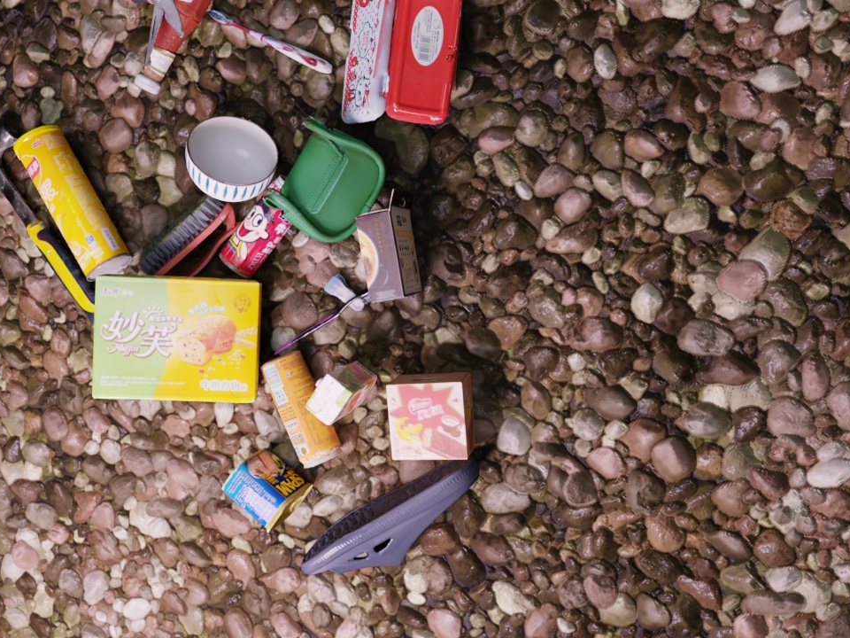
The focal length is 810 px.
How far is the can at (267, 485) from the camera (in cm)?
106.0
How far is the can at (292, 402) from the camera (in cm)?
105.8
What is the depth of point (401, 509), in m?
0.969
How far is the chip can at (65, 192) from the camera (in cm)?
112.4
